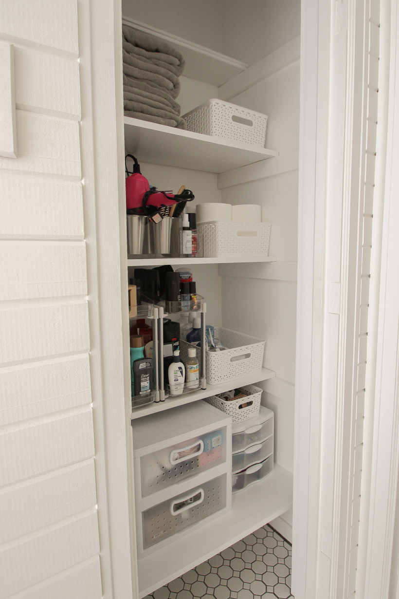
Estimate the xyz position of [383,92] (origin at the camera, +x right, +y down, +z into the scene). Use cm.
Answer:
(45, -51, 82)

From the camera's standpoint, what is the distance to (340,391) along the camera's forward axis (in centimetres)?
84

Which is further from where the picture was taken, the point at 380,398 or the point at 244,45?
the point at 244,45

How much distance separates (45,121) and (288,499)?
4.20ft

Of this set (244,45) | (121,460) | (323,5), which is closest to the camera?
(121,460)

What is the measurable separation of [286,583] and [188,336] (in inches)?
34.3

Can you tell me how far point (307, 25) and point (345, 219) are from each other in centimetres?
49

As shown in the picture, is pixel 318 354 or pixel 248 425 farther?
pixel 248 425

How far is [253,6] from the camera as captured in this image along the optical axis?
1.24m

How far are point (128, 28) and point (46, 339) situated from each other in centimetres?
90

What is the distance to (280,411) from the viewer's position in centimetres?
129

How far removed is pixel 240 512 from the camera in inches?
44.1

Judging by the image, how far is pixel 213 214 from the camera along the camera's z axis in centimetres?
112

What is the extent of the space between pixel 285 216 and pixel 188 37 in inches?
32.3

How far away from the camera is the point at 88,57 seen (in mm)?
501

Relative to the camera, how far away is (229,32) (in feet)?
4.50

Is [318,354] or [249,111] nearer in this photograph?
[318,354]

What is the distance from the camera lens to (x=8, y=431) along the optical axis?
0.49 metres

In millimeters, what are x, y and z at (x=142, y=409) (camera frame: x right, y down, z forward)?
(-161, 311, 948)

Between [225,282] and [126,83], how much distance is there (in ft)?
2.72

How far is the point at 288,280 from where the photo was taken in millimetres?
1168

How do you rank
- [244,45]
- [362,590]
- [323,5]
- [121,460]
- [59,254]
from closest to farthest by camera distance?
[59,254]
[121,460]
[323,5]
[362,590]
[244,45]

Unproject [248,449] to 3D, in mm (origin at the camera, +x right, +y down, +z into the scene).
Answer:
(178, 541, 1204)
